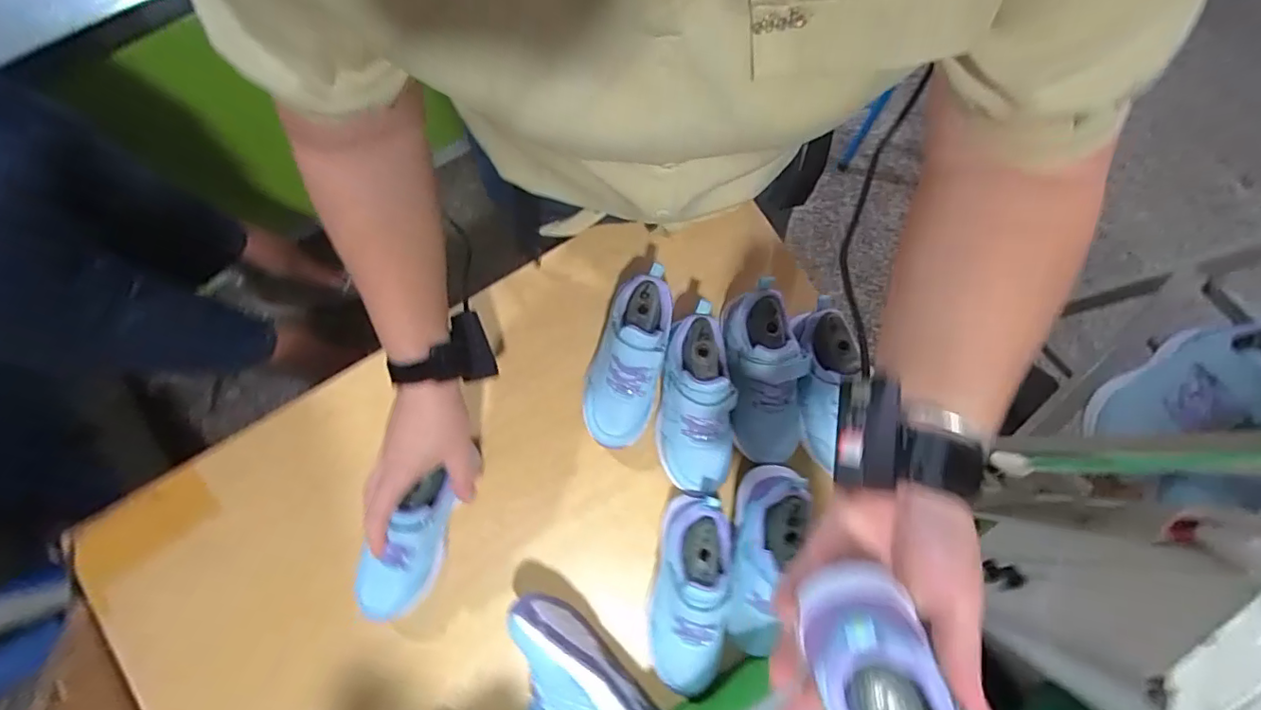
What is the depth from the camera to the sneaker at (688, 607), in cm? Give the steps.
Opposite edges: (701, 494), (680, 695)
Physical span across the view ≈ 19.4 cm
Apparent span = √((701 − 680)² + (695 − 494)²) = 202 px
Focal length ≈ 550 px
Depth = focal length × physical span / apparent span = 550 × 19.4 / 202 = 52.8 cm
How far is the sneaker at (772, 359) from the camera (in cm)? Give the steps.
Opposite edges: (761, 278), (779, 464)
Physical span across the view ≈ 19.1 cm
Apparent span = √((779 − 761)² + (464 − 278)²) = 187 px
Depth = focal length × physical span / apparent span = 550 × 19.1 / 187 = 56.2 cm
